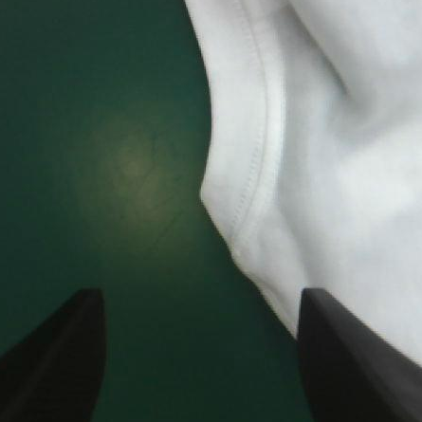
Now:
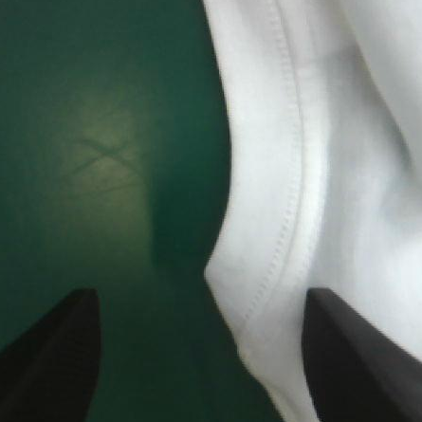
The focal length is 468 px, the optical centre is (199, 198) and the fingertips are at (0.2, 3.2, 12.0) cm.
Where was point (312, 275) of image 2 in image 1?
[279, 182]
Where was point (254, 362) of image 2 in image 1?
[243, 260]
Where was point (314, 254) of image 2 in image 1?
[280, 166]
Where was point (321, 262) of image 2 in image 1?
[286, 171]
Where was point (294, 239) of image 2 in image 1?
[264, 156]
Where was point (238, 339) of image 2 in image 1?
[229, 244]
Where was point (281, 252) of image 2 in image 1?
[255, 168]
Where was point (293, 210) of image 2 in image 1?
[261, 134]
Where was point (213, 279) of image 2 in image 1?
[206, 197]
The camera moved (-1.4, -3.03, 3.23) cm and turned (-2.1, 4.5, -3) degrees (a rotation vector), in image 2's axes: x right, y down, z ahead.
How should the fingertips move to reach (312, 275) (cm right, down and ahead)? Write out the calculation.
In image 1: (279, 182)
Lens distortion: small
Without the rotation = (279, 182) rotated by (2.1, -4.5, 3) degrees = (243, 168)
Disparity in y = 168 − 275 = -107 px
Pixels from centre = 168 − 198 = -30 px
Depth = (focal length × move down − pixels from centre × move ahead) / disparity = (468 × (-3.03) − (-30) × 3.23) / (-107) = (-1418.04 − (-96.9)) / (-107) = -1321.14 / (-107) = 12.3 cm
Right of the camera = (x − centre x) × depth / focal length = (312 − 199) × 12.3 / 468 = 3.0 cm
Down from the camera = (y − centre y) × depth / focal length = (275 − 198) × 12.3 / 468 = 2.0 cm
Offset = (right, down, depth) − fingertips = (3.0, 2.0, 12.3) − (0.2, 3.2, 12.0) = (2.8, -1.2, 0.3) cm
If I closed now, would that point be between the fingertips? maybe
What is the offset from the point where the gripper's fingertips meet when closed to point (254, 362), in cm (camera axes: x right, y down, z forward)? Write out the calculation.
In image 1: (243, 260)
Lens distortion: small
Without the rotation = (243, 260) rotated by (2.1, -4.5, 3) degrees = (203, 244)
Disparity in y = 244 − 362 = -118 px
Pixels from centre = 244 − 198 = 46 px
Depth = (focal length × move down − pixels from centre × move ahead) / disparity = (468 × (-3.03) − 46 × 3.23) / (-118) = (-1418.04 − 148.58) / (-118) = -1566.62 / (-118) = 13.3 cm
Right of the camera = (x − centre x) × depth / focal length = (254 − 199) × 13.3 / 468 = 1.6 cm
Down from the camera = (y − centre y) × depth / focal length = (362 − 198) × 13.3 / 468 = 4.7 cm
Offset = (right, down, depth) − fingertips = (1.6, 4.7, 13.3) − (0.2, 3.2, 12.0) = (1.4, 1.5, 1.3) cm
If I closed now, would that point be between the fingertips? no
